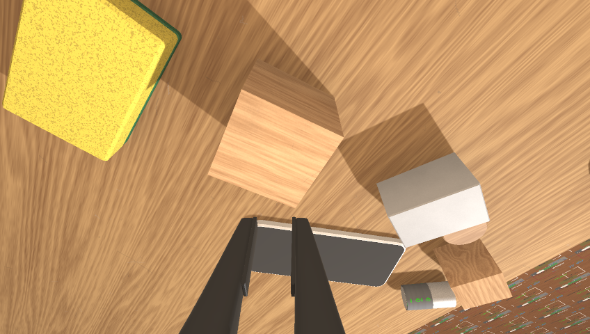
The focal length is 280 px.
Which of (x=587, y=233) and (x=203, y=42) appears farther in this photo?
(x=587, y=233)

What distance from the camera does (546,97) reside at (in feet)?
0.634

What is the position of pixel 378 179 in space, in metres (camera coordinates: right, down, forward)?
(0.071, 0.011, 0.237)

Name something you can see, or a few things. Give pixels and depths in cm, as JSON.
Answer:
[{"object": "block", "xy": [277, 136], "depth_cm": 15.0}, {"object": "sponge", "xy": [87, 69], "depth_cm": 16.0}, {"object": "box", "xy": [433, 200], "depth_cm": 19.7}, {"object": "cube", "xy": [472, 273], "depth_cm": 24.9}, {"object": "battery", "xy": [428, 296], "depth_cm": 30.0}, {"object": "phone", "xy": [335, 252], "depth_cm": 28.0}]

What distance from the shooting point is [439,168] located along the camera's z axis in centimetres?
21.5

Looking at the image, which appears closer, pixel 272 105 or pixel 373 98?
pixel 272 105

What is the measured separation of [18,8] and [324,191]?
0.780ft

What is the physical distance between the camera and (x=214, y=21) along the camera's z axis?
17.1 cm

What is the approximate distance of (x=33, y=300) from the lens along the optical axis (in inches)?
14.29

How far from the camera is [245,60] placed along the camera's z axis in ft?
0.604

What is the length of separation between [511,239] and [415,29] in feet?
0.762

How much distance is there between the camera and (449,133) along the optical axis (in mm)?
211

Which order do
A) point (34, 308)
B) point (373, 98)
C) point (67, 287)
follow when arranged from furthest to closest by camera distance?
point (34, 308)
point (67, 287)
point (373, 98)

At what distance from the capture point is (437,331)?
5.911ft

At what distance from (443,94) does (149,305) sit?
1.327 ft

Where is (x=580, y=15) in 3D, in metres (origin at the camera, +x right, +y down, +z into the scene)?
(0.167, -0.089, 0.165)

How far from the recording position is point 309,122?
0.475ft

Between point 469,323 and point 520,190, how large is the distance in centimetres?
197.4
